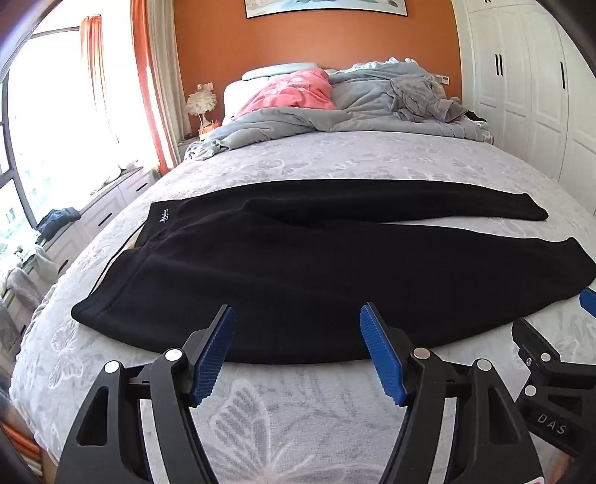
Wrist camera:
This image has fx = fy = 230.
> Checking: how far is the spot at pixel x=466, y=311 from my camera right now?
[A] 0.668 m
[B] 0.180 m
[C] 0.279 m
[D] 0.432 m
B
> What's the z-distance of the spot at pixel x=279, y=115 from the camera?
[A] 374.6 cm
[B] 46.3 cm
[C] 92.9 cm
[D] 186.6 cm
C
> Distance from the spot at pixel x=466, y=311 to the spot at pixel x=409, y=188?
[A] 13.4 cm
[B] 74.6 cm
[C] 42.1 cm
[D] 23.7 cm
D
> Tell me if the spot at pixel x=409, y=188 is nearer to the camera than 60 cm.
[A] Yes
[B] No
A
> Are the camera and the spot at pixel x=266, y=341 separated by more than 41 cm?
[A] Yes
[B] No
B
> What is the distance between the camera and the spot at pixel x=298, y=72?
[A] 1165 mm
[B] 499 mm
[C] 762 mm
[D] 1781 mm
A
